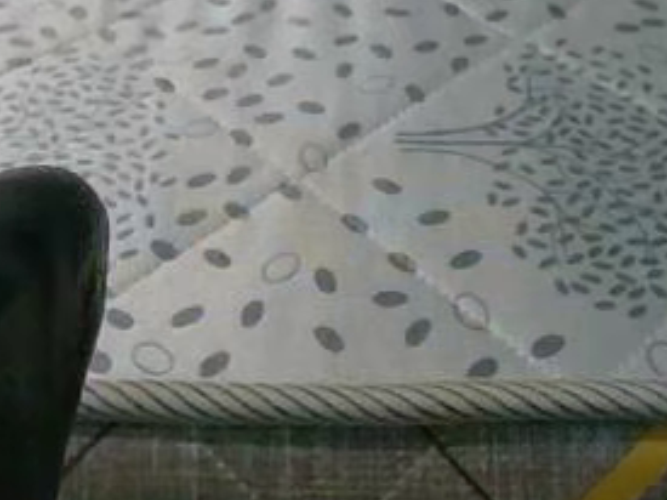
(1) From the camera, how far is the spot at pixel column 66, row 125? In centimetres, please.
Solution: About 30.6 centimetres.
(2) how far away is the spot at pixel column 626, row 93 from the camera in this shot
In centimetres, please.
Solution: About 31.2 centimetres.
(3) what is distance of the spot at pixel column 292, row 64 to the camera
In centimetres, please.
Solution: About 32.4 centimetres.
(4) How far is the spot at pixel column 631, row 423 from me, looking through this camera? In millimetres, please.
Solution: About 237 millimetres.
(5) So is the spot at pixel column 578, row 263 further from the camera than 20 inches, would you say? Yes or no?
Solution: No.
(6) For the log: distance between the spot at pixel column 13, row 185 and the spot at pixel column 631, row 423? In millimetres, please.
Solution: About 182 millimetres.
